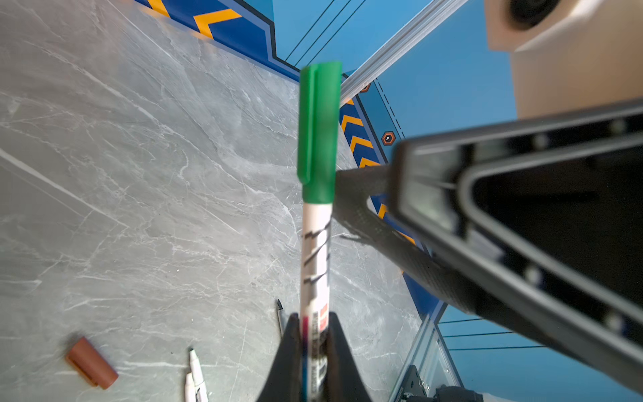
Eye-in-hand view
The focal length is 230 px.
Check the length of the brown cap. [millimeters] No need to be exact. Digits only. 41
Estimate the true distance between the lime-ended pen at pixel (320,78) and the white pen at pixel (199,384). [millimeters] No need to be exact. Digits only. 280
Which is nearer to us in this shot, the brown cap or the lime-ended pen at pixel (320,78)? lime-ended pen
